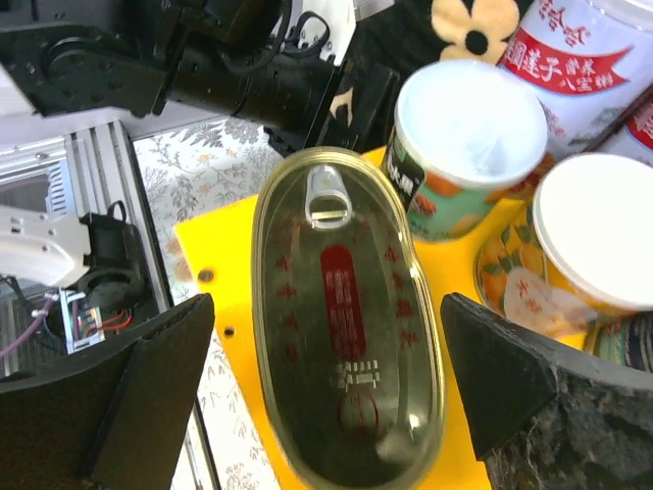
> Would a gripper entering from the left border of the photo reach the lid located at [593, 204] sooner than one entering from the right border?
No
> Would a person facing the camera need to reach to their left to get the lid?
Yes
